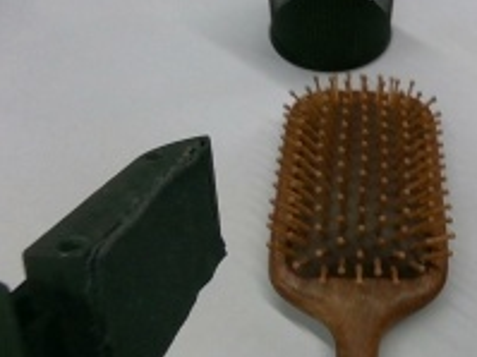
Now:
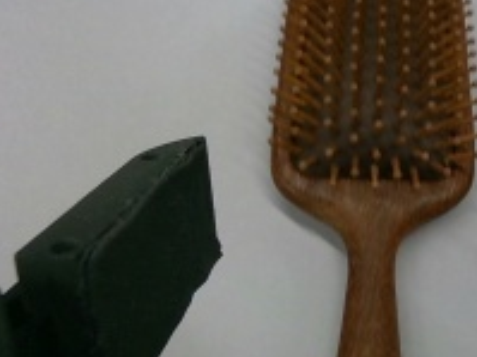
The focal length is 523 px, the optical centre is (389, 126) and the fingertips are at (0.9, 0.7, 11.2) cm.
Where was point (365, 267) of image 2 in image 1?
out of view
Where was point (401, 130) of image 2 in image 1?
[381, 233]
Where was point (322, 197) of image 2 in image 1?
[313, 295]
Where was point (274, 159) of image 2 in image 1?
[271, 261]
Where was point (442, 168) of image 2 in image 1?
[418, 266]
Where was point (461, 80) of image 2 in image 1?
[432, 189]
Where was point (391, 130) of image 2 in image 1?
[373, 233]
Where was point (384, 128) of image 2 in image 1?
[367, 231]
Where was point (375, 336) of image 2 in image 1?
out of view
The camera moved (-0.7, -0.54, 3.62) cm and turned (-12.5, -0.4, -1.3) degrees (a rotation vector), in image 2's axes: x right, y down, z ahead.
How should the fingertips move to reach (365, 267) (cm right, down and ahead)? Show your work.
Same point in image 1: out of view, so can't triangulate
Depth ~ 18.8 cm
Right of the camera = (x - centre x) * depth / focal length = (365 - 389) * 18.8 / 523 = -0.9 cm
Down from the camera = (y - centre y) * depth / focal length = (267 - 126) * 18.8 / 523 = 5.1 cm
Offset = (right, down, depth) - fingertips = (-0.9, 5.1, 18.8) - (0.9, 0.7, 11.2) = (-1.8, 4.4, 7.6) cm
Between the fingers? no
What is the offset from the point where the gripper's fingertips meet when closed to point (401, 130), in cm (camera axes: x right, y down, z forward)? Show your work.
Same point in image 1: (381, 233)
Lens distortion: small
With the camera's turn undone = (381, 233) rotated by (12.5, 0.4, 1.3) degrees = (384, 117)
Shift in x = 384 - 401 = -17 px
Pixels from centre = 384 - 389 = -5 px
Depth = (focal length * move right - pixels from centre * move ahead) / shift = (523 * (-0.7) - (-5) * 3.62) / (-17) = (-366.1 - (-18.1)) / (-17) = -348 / (-17) = 20.5 cm
Right of the camera = (x - centre x) * depth / focal length = (401 - 389) * 20.5 / 523 = 0.5 cm
Down from the camera = (y - centre y) * depth / focal length = (130 - 126) * 20.5 / 523 = 0.2 cm
Offset = (right, down, depth) - fingertips = (0.5, 0.2, 20.5) - (0.9, 0.7, 11.2) = (-0.4, -0.5, 9.3) cm
Between the fingers? no
